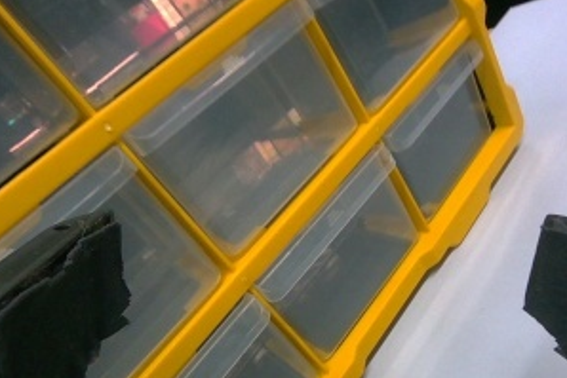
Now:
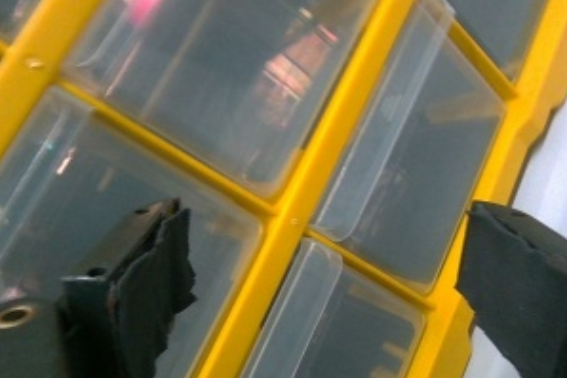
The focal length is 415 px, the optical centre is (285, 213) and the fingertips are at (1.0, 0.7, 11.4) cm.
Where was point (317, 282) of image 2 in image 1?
[246, 329]
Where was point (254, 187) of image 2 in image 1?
[220, 243]
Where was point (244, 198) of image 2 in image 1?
[210, 249]
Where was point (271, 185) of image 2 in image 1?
[234, 247]
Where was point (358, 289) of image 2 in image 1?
[274, 344]
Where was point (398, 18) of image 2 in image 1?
[357, 157]
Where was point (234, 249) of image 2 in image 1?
[192, 286]
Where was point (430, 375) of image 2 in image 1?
out of view
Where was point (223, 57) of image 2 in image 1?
[225, 124]
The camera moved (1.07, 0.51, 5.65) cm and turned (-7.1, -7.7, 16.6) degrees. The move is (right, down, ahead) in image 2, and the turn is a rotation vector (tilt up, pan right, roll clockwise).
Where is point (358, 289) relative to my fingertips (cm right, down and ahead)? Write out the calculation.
In image 1: (274, 344)
Lens distortion: small, but the shift is too small to rely on once the turn is undone
Depth ≈ 17.5 cm
Right of the camera = (x − centre x) × depth / focal length = (358 − 285) × 17.5 / 415 = 3.1 cm
Down from the camera = (y − centre y) × depth / focal length = (289 − 213) × 17.5 / 415 = 3.2 cm
From the fingertips = (right, down, depth) − fingertips = (3.1, 3.2, 17.5) − (1.0, 0.7, 11.4) = (2.1, 2.5, 6.1) cm
Between the fingers? no
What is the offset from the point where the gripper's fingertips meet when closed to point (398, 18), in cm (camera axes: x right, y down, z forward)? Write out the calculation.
In image 1: (357, 157)
Lens distortion: small
Without the rotation = (357, 157) rotated by (7.1, 7.7, -16.6) degrees = (390, 74)
Parallax in y = 74 − 18 = 56 px
Pixels from centre = 74 − 213 = -139 px
Depth = (focal length × move down − pixels from centre × move ahead) / parallax = (415 × 0.51 − (-139) × 5.65) / 56 = (211.65 − (-785.35)) / 56 = 997 / 56 = 17.8 cm
Right of the camera = (x − centre x) × depth / focal length = (398 − 285) × 17.8 / 415 = 4.8 cm
Down from the camera = (y − centre y) × depth / focal length = (18 − 213) × 17.8 / 415 = -8.4 cm
From the fingertips = (right, down, depth) − fingertips = (4.8, -8.4, 17.8) − (1.0, 0.7, 11.4) = (3.8, -9.1, 6.4) cm
Between the fingers? no
